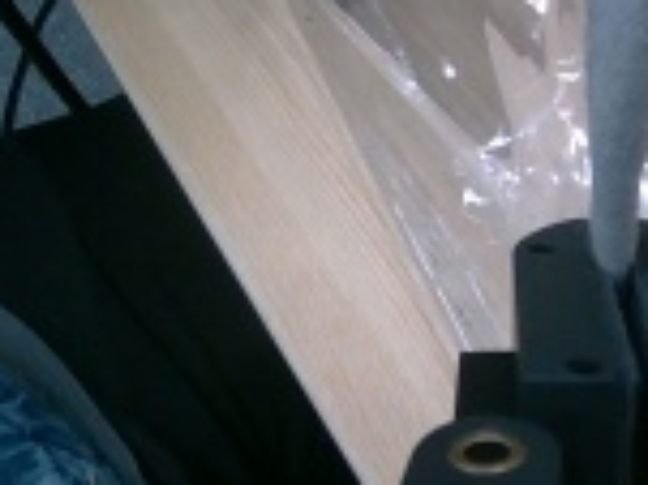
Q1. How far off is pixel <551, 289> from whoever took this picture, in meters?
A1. 0.091 m

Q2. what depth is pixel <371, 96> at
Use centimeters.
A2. 29.4 cm

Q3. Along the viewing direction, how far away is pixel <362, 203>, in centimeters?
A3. 27.0 cm

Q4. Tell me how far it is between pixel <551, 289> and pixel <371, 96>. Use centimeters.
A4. 20.8 cm

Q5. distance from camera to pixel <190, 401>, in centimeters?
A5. 32.6 cm

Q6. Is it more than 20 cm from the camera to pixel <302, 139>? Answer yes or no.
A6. yes

